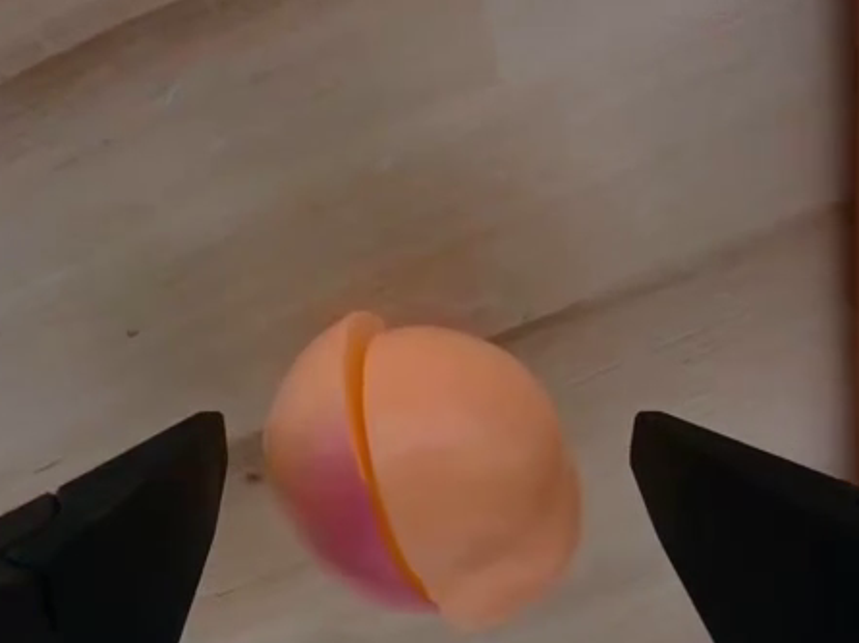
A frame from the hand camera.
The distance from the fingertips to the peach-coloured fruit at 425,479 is 2.0 cm.
